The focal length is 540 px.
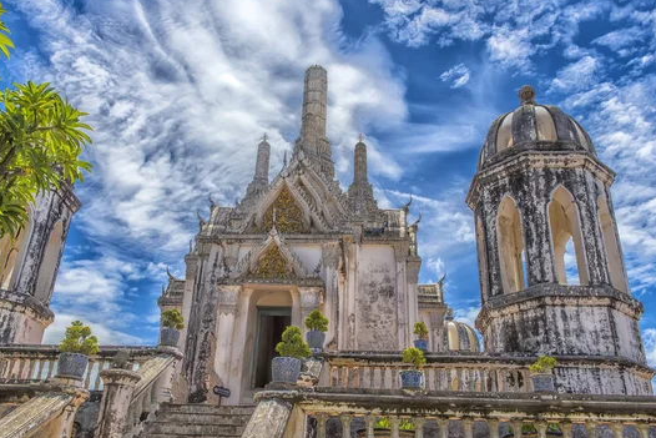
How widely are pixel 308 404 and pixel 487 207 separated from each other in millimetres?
9552

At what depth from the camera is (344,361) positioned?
10861 mm

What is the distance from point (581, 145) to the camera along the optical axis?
1454cm

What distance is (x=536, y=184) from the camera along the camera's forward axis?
1390 centimetres

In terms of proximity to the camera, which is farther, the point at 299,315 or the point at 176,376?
the point at 299,315

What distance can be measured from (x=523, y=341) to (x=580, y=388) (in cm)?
151

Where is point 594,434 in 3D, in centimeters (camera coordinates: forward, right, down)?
(610, 299, 242)

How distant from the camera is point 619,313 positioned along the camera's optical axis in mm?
12491

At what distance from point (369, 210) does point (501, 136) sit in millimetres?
6558

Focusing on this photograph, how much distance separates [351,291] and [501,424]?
8.96 metres

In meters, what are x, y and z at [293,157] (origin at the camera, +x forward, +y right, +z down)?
(19.39, -1.24, -2.21)

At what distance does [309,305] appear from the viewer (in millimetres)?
15632

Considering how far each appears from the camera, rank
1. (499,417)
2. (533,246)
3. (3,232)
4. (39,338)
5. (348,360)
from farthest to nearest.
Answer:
(39,338), (533,246), (348,360), (3,232), (499,417)

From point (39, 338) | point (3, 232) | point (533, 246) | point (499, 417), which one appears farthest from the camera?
point (39, 338)

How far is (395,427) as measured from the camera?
640 centimetres

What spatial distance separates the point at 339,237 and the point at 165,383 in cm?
743

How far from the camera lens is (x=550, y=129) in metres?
15.0

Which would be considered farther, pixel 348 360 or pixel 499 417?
pixel 348 360

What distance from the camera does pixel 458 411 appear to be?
646 cm

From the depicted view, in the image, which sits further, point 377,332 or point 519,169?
point 377,332

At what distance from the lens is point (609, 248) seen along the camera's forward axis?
45.8 feet

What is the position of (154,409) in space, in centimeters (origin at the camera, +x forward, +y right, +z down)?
(1048, -338, 370)

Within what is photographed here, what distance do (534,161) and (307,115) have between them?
572 inches
